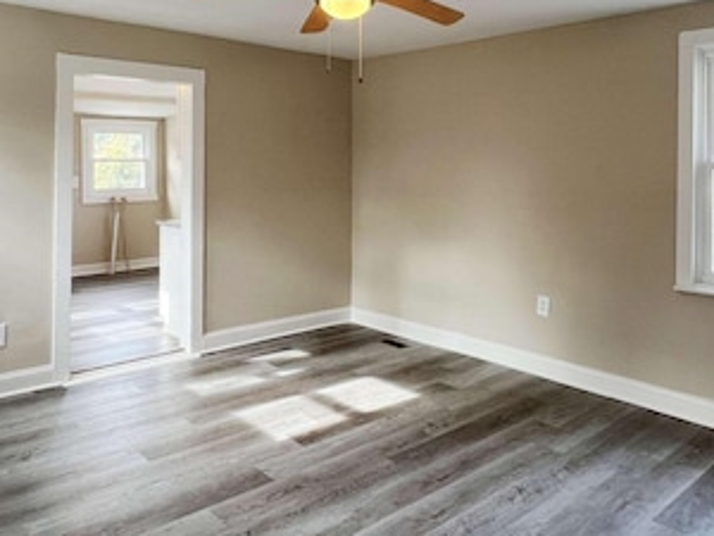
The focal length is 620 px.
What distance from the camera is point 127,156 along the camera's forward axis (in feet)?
27.2

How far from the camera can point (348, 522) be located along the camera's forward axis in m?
2.65

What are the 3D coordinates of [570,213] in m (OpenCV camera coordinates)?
(1.39, -0.38, 3.98)

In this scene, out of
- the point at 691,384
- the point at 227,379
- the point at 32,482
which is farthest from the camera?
the point at 227,379

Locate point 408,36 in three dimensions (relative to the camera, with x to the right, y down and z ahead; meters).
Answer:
(0.38, -1.69, 4.30)

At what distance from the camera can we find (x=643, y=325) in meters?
3.72

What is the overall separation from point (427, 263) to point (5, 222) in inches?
115

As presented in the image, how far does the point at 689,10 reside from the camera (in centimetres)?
324

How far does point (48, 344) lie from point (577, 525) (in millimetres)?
3181

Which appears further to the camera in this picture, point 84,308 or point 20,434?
point 84,308

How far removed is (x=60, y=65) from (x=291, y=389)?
2.48 m

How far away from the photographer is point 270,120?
16.0 feet

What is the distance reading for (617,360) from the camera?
12.7 ft

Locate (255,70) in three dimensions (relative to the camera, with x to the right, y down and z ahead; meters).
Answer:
(-0.78, -1.56, 4.71)

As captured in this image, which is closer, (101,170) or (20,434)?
(20,434)

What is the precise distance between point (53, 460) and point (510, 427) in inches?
89.4

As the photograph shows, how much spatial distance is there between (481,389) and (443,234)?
127cm

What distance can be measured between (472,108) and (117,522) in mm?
3319

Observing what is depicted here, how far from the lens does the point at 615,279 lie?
3.82 m

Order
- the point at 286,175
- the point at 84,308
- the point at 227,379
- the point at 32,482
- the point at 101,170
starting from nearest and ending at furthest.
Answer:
the point at 32,482 < the point at 227,379 < the point at 286,175 < the point at 84,308 < the point at 101,170

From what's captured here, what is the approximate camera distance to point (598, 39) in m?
3.66

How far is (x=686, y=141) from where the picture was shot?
3.37m

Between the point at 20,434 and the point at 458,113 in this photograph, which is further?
the point at 458,113
